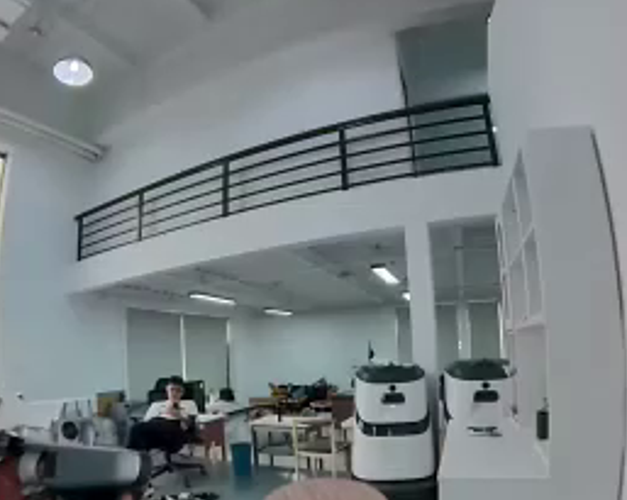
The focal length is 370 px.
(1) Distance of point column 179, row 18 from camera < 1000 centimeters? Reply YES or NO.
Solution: YES
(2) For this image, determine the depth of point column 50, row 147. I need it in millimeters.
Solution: ~5470 millimeters
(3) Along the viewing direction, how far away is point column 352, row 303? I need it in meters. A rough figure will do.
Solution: ~6.74 meters
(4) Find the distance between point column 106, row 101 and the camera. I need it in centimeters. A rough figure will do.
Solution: ~600 centimeters
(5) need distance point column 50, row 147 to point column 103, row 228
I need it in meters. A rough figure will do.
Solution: ~1.67 meters
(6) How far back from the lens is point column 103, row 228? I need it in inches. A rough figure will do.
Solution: ~221 inches
